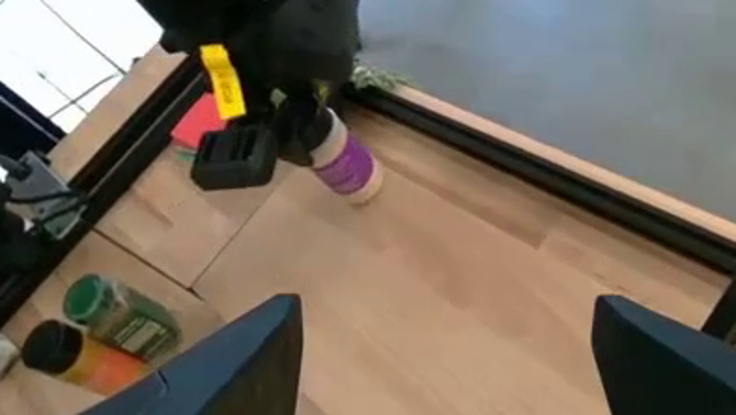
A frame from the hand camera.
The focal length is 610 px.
Which is closest to the camera between the spot at pixel [36, 66] and the spot at pixel [565, 42]? The spot at pixel [565, 42]
How far into the scene is the spot at pixel [253, 81], counting from the camera? 40 cm
Tell me the distance from the viewpoint to the spot at pixel [664, 17]. 154 cm
Is the spot at pixel [479, 30] further away from the camera than the spot at pixel [258, 212]? Yes or no? Yes
Camera-to-spot at pixel [60, 270] range? 74 cm
